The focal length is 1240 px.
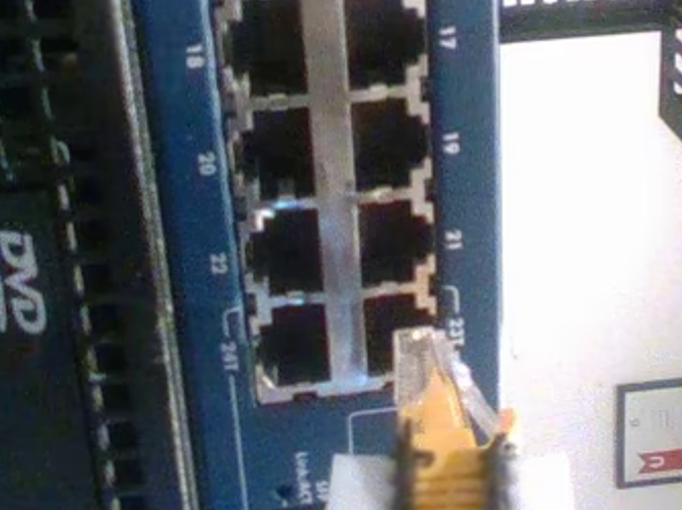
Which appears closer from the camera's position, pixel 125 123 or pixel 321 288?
pixel 125 123

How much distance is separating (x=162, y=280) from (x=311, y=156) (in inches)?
0.97

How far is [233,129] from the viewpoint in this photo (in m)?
0.16

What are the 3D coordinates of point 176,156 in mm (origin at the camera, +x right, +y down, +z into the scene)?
(-21, -12, 159)

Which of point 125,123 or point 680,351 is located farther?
point 680,351

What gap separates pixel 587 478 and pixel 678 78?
2.49 m

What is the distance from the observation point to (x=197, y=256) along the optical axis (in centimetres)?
16.5

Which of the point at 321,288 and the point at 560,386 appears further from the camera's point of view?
the point at 560,386

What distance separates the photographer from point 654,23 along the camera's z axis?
32.49 inches

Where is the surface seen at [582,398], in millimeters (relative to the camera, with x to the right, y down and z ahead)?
(557, 334, 2846)

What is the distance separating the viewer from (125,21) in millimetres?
145

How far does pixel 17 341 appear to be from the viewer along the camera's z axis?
0.16 meters

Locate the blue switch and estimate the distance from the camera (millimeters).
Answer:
(468, 37), 155 millimeters

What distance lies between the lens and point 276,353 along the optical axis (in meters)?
0.17

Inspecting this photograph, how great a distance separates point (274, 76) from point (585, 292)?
2644 millimetres

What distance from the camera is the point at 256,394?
0.577 ft

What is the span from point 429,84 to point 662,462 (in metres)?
2.90

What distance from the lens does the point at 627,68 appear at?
2.54 m
